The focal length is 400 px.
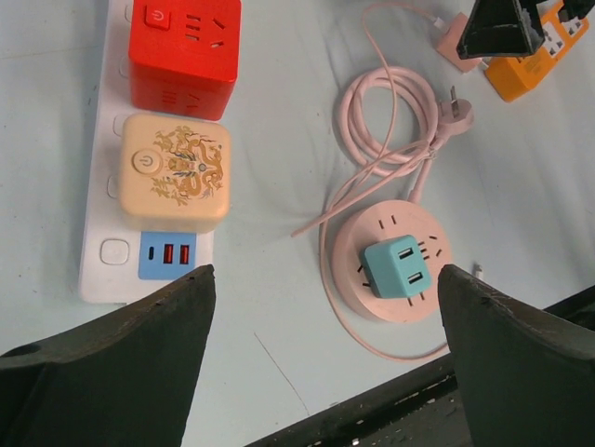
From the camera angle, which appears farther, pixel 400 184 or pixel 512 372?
pixel 400 184

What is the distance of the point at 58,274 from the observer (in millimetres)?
273

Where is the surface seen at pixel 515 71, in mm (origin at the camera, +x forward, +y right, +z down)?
(393, 225, -157)

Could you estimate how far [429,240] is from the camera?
0.33 m

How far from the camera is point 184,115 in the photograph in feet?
0.92

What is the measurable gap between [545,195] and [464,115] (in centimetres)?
14.9

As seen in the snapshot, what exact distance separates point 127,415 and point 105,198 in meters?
0.20

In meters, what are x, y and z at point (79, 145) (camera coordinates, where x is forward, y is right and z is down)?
(0.291, -0.151, -0.054)

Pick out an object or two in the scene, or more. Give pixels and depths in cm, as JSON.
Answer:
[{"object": "round pink strip", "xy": [351, 243], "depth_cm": 30.9}, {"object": "white power strip", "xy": [115, 251], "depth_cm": 25.7}, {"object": "beige cube", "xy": [176, 172], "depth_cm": 21.8}, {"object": "red cube", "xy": [184, 50], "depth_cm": 23.1}, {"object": "teal adapter", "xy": [397, 265], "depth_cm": 26.5}]

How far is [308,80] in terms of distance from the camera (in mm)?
354

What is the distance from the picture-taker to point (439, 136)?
1.203 ft

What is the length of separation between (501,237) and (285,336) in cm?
24.2

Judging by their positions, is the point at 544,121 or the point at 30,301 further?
the point at 544,121

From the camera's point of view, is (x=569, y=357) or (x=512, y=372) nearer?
(x=569, y=357)

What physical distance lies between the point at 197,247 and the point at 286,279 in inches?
3.10

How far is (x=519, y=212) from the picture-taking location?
40.3 cm

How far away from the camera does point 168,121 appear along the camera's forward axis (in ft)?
0.73

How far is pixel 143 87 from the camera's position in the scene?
0.809ft
